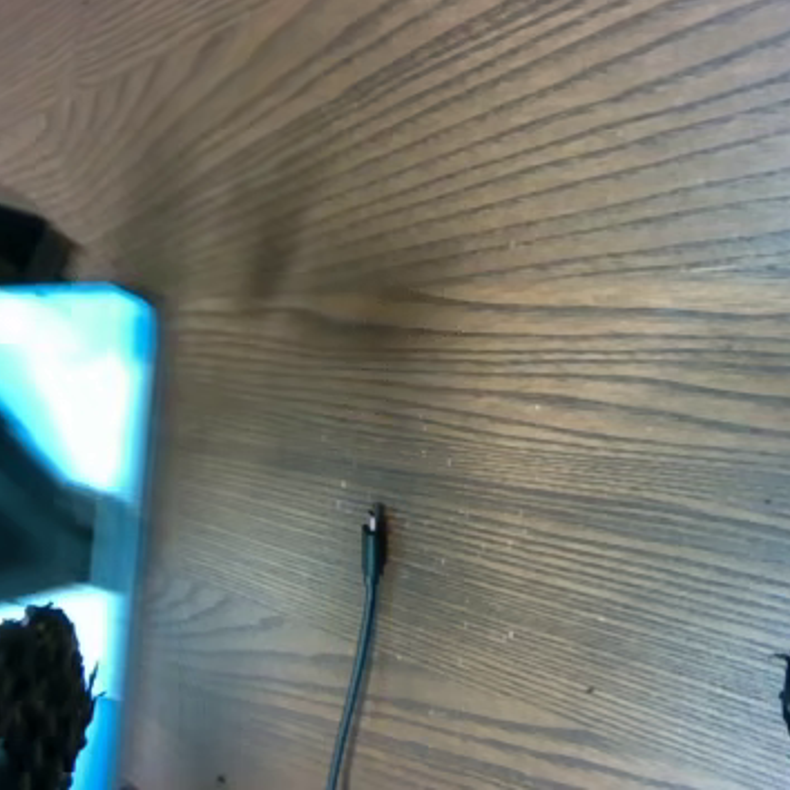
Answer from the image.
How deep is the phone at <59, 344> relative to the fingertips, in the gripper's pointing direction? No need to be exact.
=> 10 cm
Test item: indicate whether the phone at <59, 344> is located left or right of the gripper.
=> left
